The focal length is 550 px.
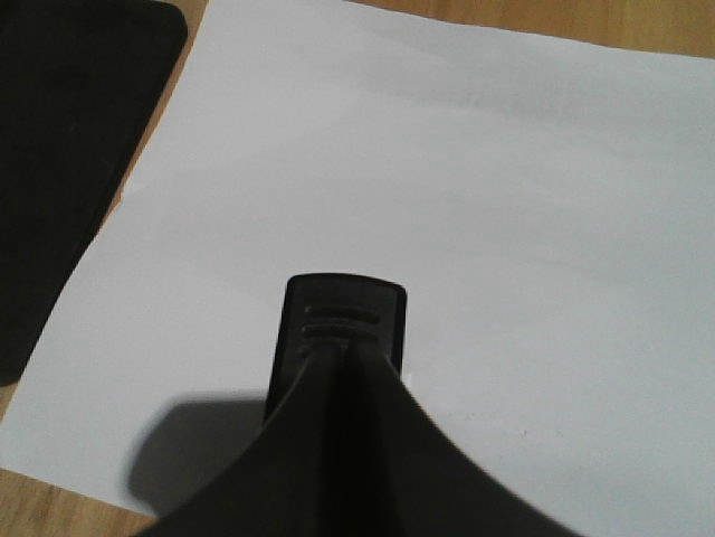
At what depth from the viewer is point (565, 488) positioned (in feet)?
0.585

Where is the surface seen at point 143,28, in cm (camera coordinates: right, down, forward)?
(-9.3, -10.0, 25.7)

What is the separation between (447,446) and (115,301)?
177mm

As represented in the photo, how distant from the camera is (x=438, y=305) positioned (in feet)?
0.673

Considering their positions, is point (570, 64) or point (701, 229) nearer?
point (701, 229)

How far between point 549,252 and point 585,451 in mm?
70

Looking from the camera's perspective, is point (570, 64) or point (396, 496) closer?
point (396, 496)

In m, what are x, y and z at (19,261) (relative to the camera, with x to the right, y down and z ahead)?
(-0.129, 0.006, 0.221)

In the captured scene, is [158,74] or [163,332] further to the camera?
[158,74]

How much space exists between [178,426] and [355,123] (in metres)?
0.141

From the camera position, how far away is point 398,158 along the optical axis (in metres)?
0.231

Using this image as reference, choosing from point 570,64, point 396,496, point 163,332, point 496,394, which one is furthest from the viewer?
point 570,64

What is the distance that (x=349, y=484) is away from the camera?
9.8cm

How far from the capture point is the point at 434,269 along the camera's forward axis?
211mm

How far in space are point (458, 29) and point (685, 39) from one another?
9.6 centimetres

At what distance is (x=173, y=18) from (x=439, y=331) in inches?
7.41

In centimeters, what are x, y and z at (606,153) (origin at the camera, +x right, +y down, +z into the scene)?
(10.4, -3.6, 22.0)

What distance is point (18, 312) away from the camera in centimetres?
21.5

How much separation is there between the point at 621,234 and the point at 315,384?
157mm

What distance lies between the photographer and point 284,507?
0.063 metres

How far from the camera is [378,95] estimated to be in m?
0.245

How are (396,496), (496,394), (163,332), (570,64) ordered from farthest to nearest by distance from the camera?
1. (570,64)
2. (163,332)
3. (496,394)
4. (396,496)

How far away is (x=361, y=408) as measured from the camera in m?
0.092
